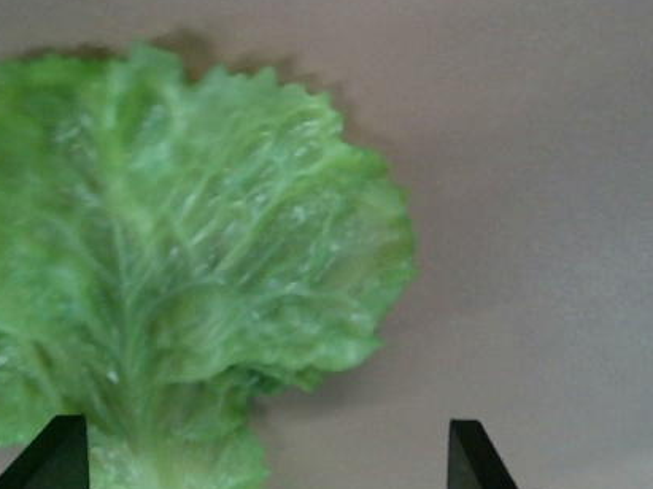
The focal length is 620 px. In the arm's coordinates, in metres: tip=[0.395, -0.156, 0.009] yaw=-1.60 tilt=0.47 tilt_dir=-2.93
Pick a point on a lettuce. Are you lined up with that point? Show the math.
Lettuce: at (121, 242)
Spot straight below the gripper: (268, 389)
Gap right in the image ≈ -0.027 m
Gap up in the image ≈ 0.068 m
Image right, in the arm's axes = (cos(yaw), sin(yaw)) = (cos(-1.60), sin(-1.60)) = (-0.029, -1.000)
Image up, in the arm's axes = (-sin(yaw), cos(yaw)) = (1.000, -0.029)
Move = gap right × image right + gap up × image up = -0.027 × (-0.029, -1.000) + 0.068 × (1.000, -0.029) = (0.069, 0.025) m
Target = tip + move = (0.395, -0.156) + (0.069, 0.025) = (0.464, -0.131) m
Distance to move = √(0.069² + 0.025²) = 0.073 m
Lined up (within 0.02 m)? 0.073 ≥ 0.02, so no
